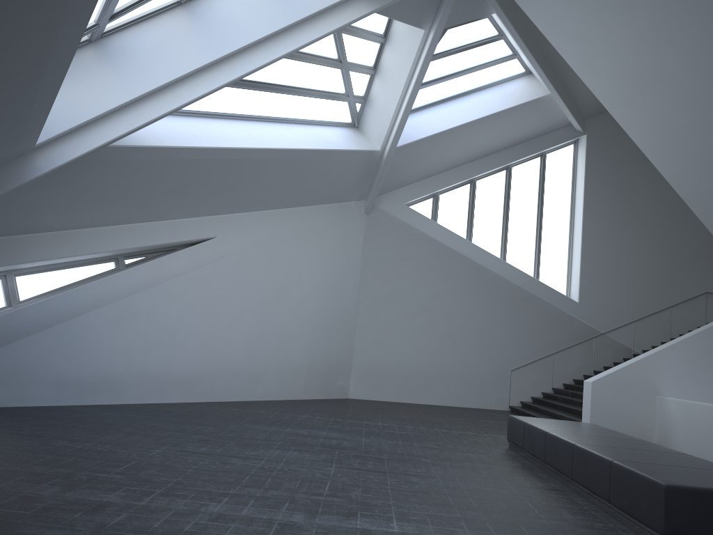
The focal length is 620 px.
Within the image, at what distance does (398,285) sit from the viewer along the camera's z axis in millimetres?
19042

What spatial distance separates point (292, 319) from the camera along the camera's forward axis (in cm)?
1603

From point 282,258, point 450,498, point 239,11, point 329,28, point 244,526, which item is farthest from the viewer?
point 282,258

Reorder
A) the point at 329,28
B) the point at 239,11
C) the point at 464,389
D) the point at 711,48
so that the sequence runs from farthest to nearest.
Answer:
the point at 464,389 → the point at 329,28 → the point at 239,11 → the point at 711,48

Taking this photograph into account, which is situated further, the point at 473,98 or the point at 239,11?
the point at 473,98

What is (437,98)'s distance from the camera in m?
18.4

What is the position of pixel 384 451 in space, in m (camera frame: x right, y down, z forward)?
(0.42, 2.73, 9.15)

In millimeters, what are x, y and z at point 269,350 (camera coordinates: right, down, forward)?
(-2161, 2040, 15268)

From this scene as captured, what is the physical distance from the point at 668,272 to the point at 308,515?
787 inches

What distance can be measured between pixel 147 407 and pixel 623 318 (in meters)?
16.1

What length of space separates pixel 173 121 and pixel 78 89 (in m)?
2.77

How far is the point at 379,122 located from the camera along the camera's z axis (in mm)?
16689

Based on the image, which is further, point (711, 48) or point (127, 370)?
point (127, 370)

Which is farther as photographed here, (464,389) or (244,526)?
(464,389)

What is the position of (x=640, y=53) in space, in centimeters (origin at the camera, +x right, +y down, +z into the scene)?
(501, -377, 1088)

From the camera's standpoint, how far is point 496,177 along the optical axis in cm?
2099

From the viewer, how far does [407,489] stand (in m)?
6.75

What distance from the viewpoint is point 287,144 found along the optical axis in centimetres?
1416

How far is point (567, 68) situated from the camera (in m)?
18.3

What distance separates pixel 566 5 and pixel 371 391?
456 inches

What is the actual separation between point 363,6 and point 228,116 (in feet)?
12.4

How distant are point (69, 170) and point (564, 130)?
16.4 m

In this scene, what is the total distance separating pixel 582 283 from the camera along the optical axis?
68.0ft
